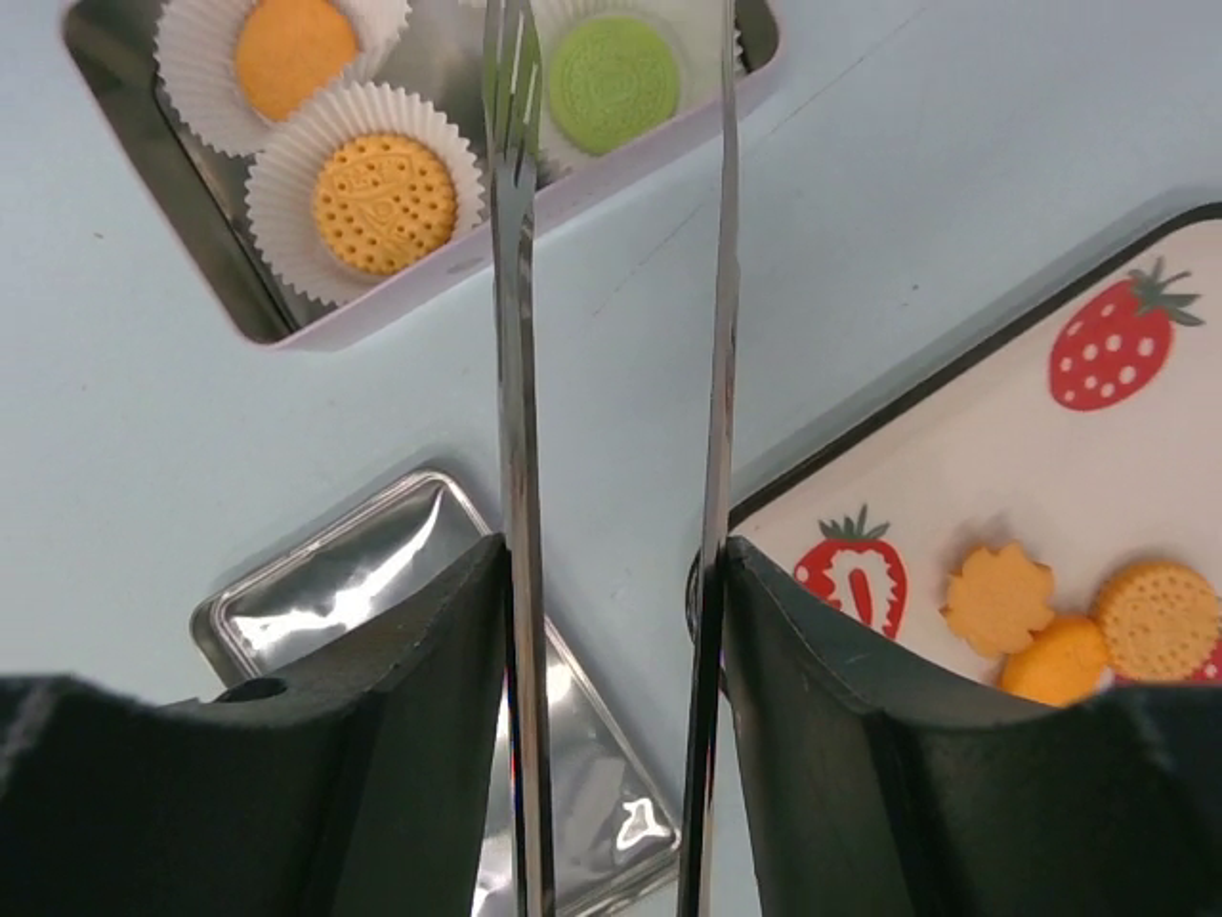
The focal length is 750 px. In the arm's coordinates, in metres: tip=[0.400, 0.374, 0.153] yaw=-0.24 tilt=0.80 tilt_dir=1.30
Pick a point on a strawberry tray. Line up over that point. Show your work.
Strawberry tray: at (1066, 438)
Going straight down, the gripper lands at: (607, 475)
Error right in the picture ≈ 0.176 m
Error up in the picture ≈ 0.012 m
Picture right, in the arm's axes = (cos(yaw), sin(yaw)) = (cos(-0.24), sin(-0.24)) = (0.971, -0.238)
Picture up, in the arm's axes = (-sin(yaw), cos(yaw)) = (0.238, 0.971)
Move = error right × picture right + error up × picture up = 0.176 × (0.971, -0.238) + 0.012 × (0.238, 0.971) = (0.174, -0.030) m
Target = tip + move = (0.400, 0.374) + (0.174, -0.030) = (0.574, 0.344) m
Length of the move = √(0.174² + (-0.030)²) = 0.177 m
Lined up before the move (within 0.02 m)? 0.177 ≥ 0.02, so no
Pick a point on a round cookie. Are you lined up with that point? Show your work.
Round cookie: at (384, 191)
Going straight down, the gripper lands at: (607, 475)
Error right in the picture ≈ -0.075 m
Error up in the picture ≈ 0.100 m
Picture right, in the arm's axes = (cos(yaw), sin(yaw)) = (cos(-0.24), sin(-0.24)) = (0.971, -0.238)
Picture up, in the arm's axes = (-sin(yaw), cos(yaw)) = (0.238, 0.971)
Move = error right × picture right + error up × picture up = -0.075 × (0.971, -0.238) + 0.100 × (0.238, 0.971) = (-0.049, 0.115) m
Target = tip + move = (0.400, 0.374) + (-0.049, 0.115) = (0.351, 0.489) m
Length of the move = √((-0.049)² + 0.115²) = 0.125 m
Lined up (within 0.02 m)? 0.125 ≥ 0.02, so no
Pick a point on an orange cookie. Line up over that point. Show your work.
Orange cookie: at (999, 593)
Going straight down, the gripper lands at: (607, 475)
Error right in the picture ≈ 0.147 m
Error up in the picture ≈ -0.044 m
Picture right, in the arm's axes = (cos(yaw), sin(yaw)) = (cos(-0.24), sin(-0.24)) = (0.971, -0.238)
Picture up, in the arm's axes = (-sin(yaw), cos(yaw)) = (0.238, 0.971)
Move = error right × picture right + error up × picture up = 0.147 × (0.971, -0.238) + (-0.044) × (0.238, 0.971) = (0.132, -0.078) m
Target = tip + move = (0.400, 0.374) + (0.132, -0.078) = (0.532, 0.296) m
Length of the move = √(0.132² + (-0.078)²) = 0.153 m
Lined up before the move (within 0.02 m)? 0.153 ≥ 0.02, so no
